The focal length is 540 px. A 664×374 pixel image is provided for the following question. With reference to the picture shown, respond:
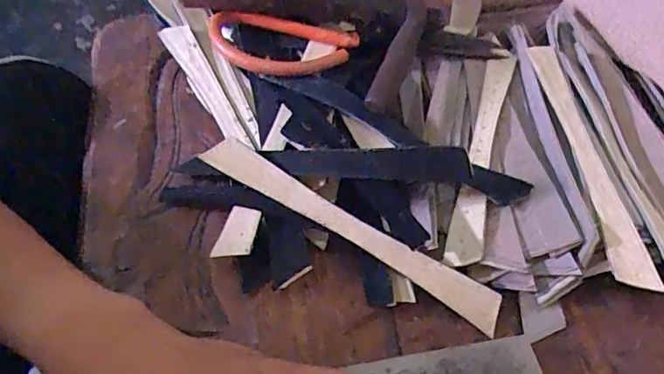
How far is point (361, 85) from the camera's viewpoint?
1.140 feet

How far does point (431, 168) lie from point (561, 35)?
193 millimetres

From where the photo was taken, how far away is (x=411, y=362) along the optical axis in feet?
0.890

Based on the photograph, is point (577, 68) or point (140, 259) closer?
point (140, 259)

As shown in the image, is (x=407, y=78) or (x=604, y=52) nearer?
(x=407, y=78)

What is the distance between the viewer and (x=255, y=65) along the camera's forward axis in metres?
0.341

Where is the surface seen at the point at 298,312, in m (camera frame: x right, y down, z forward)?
(-0.019, 0.071, 0.303)

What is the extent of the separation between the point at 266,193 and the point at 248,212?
18 millimetres

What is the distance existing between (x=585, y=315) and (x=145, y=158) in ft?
0.947

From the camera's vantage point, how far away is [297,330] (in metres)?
0.298

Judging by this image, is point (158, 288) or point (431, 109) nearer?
point (158, 288)

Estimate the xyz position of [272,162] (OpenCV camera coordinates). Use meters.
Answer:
(-0.035, -0.014, 0.312)

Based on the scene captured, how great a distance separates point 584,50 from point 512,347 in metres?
0.239

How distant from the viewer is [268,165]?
0.311 m

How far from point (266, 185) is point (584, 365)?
0.198 m

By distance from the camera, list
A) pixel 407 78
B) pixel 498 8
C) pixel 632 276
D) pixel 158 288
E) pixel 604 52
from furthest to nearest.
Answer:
1. pixel 498 8
2. pixel 604 52
3. pixel 407 78
4. pixel 158 288
5. pixel 632 276

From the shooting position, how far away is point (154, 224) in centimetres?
33.6

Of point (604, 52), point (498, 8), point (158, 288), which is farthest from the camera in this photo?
point (498, 8)

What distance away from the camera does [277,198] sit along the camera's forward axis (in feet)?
1.005

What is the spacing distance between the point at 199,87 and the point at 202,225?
0.103m

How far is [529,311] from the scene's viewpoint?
0.300 metres

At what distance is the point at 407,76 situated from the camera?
1.155 feet

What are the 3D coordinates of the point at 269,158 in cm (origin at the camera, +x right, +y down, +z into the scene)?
(-3.7, -1.7, 31.9)
